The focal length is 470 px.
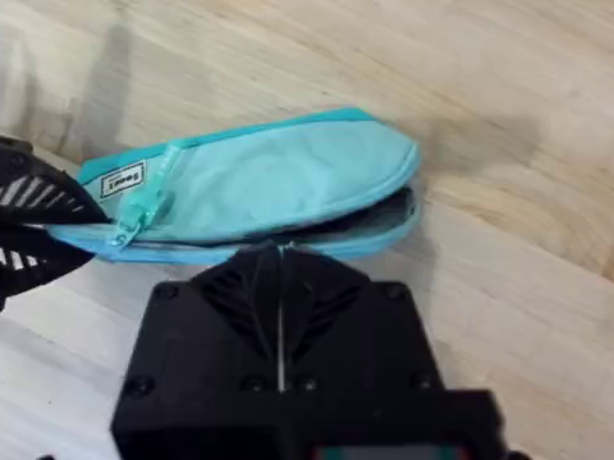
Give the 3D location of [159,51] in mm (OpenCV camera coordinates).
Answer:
(-107, -129, 329)

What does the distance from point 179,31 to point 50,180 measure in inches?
6.17

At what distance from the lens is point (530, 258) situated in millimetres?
342

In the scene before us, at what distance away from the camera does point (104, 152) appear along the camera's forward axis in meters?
0.34

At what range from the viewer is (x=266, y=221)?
0.25 meters

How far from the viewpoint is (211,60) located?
1.080ft

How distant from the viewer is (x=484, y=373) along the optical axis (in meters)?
0.35

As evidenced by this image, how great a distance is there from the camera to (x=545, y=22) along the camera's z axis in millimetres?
321

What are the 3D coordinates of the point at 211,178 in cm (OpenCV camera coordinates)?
(-5.7, -3.1, 27.4)

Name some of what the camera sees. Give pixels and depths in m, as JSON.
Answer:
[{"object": "bag", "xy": [271, 180], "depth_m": 0.268}]

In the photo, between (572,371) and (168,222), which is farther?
(572,371)

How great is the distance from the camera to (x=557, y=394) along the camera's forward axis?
35.5 centimetres

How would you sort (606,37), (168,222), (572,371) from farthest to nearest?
(572,371), (606,37), (168,222)

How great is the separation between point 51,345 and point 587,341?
403 mm

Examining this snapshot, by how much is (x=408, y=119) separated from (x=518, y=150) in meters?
0.08

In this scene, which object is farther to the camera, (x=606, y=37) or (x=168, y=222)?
(x=606, y=37)

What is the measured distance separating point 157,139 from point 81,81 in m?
0.07

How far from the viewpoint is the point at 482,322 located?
0.35 metres
